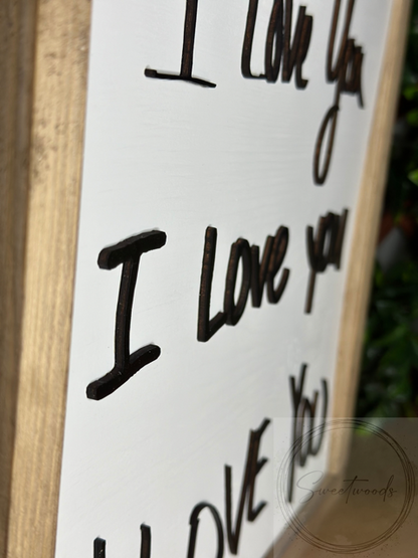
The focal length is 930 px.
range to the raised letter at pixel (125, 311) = 26 cm
